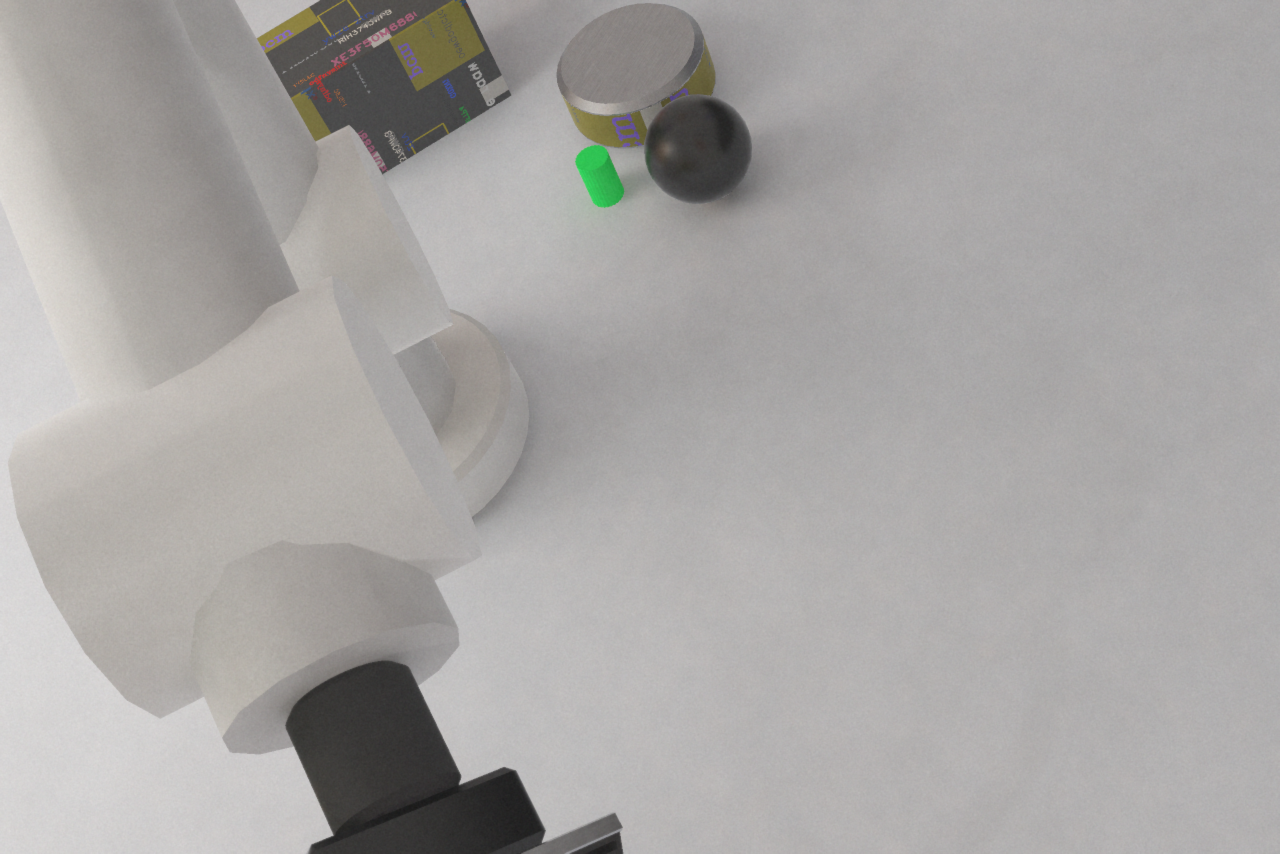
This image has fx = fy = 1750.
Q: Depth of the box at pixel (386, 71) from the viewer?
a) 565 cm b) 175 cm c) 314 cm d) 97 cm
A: d)
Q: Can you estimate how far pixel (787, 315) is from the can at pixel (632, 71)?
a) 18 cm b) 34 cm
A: a)
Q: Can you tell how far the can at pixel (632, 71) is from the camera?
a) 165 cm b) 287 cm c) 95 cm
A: c)
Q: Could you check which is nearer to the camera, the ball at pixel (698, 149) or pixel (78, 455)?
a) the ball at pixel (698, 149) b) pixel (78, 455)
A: b)
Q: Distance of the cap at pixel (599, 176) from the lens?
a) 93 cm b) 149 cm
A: a)
